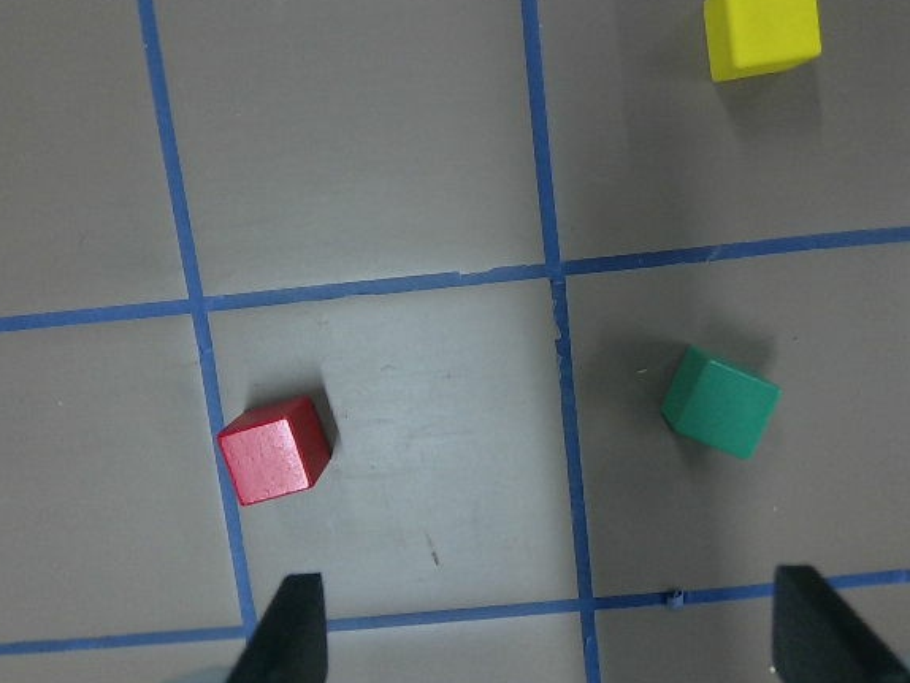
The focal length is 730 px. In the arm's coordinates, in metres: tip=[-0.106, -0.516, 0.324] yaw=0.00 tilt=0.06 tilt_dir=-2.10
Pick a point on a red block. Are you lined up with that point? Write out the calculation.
Red block: pixel (276, 449)
Spot straight below the gripper: (521, 327)
Gap right in the image ≈ -0.153 m
Gap up in the image ≈ -0.070 m
Image right, in the arm's axes = (cos(yaw), sin(yaw)) = (cos(0.00), sin(0.00)) = (1.000, 0.000)
Image up, in the arm's axes = (-sin(yaw), cos(yaw)) = (0.000, 1.000)
Move = gap right × image right + gap up × image up = -0.153 × (1.000, 0.000) + (-0.070) × (0.000, 1.000) = (-0.153, -0.070) m
Goal = tip + move = (-0.106, -0.516) + (-0.153, -0.070) = (-0.259, -0.586) m
Length of the move = √((-0.153)² + (-0.070)²) = 0.168 m
Lined up (within 0.02 m)? 0.168 ≥ 0.02, so no
